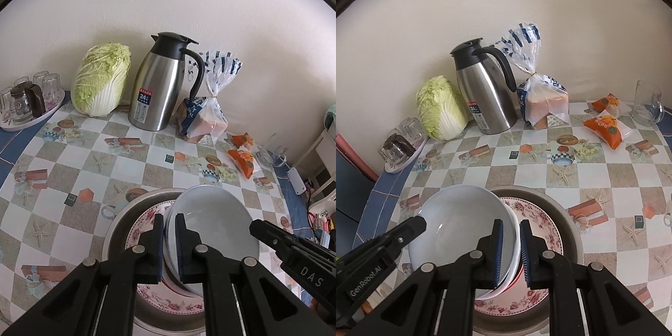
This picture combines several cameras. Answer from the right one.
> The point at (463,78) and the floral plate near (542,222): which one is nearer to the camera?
The floral plate near (542,222).
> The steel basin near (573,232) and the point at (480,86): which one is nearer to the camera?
The steel basin near (573,232).
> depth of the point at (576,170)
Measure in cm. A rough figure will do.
31 cm.
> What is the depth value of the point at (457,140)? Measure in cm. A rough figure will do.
51 cm.
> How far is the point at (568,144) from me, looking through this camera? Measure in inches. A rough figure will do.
14 in.
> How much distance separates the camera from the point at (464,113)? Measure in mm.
491 mm.
